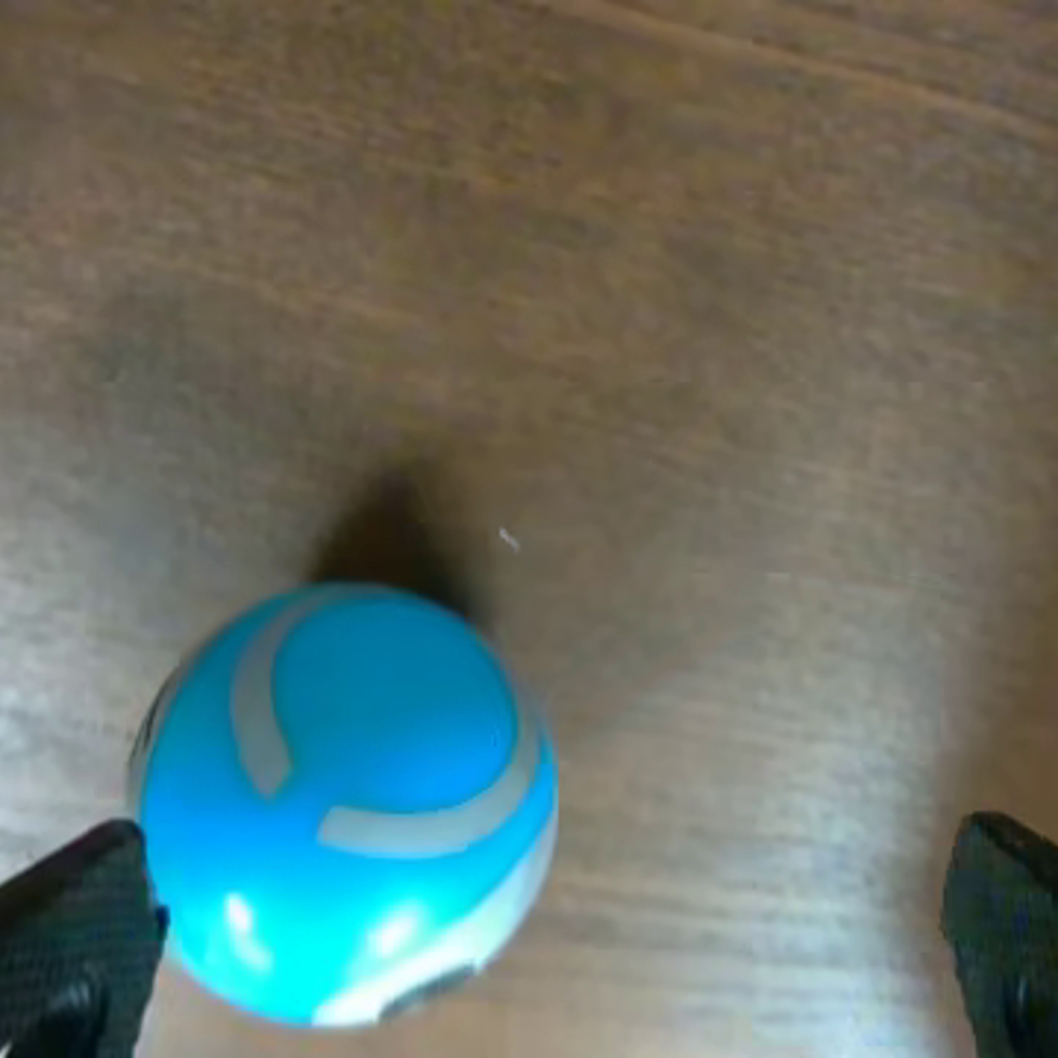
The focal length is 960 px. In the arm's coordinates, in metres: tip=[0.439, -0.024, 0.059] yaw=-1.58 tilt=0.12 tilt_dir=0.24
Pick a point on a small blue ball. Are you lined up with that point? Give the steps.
Small blue ball: at (339, 774)
Going straight down, the gripper lands at: (570, 597)
Error right in the picture ≈ -0.026 m
Error up in the picture ≈ -0.001 m
Picture right, in the arm's axes = (cos(yaw), sin(yaw)) = (cos(-1.58), sin(-1.58)) = (-0.009, -1.000)
Picture up, in the arm's axes = (-sin(yaw), cos(yaw)) = (1.000, -0.009)
Move = error right × picture right + error up × picture up = -0.026 × (-0.009, -1.000) + (-0.001) × (1.000, -0.009) = (-0.001, 0.026) m
Target = tip + move = (0.439, -0.024) + (-0.001, 0.026) = (0.438, 0.002) m
Distance to move = √((-0.001)² + 0.026²) = 0.026 m
Lined up (within 0.02 m)? 0.026 ≥ 0.02, so no
